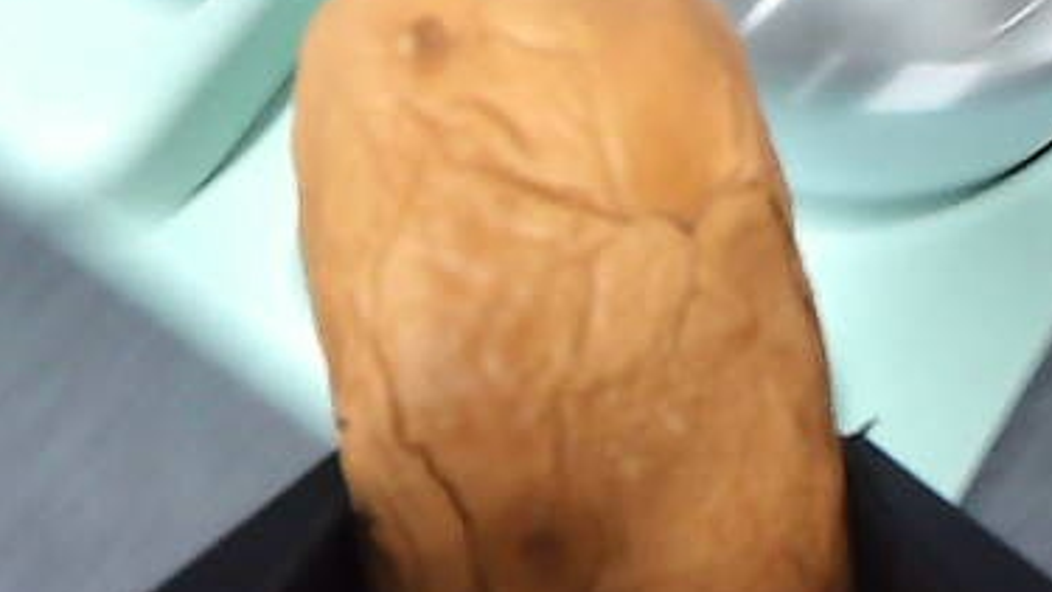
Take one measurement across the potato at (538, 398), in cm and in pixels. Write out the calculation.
Real span ≈ 4.3 cm
Opposite edges: (337, 435), (823, 346)
Apparent span = sqrt((823 - 337)^2 + (435 - 346)^2) = 494 px
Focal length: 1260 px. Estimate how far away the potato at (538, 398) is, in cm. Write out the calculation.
Distance from the camera = focal length * real span / apparent span = 1260 * 4.3 / 494 = 11.0 cm
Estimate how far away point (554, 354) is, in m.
0.103
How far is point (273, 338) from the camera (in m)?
0.292
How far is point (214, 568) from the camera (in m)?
0.095
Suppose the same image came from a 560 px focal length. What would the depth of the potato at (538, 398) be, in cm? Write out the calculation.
Distance from the camera = focal length * real span / apparent span = 560 * 4.3 / 494 = 4.9 cm
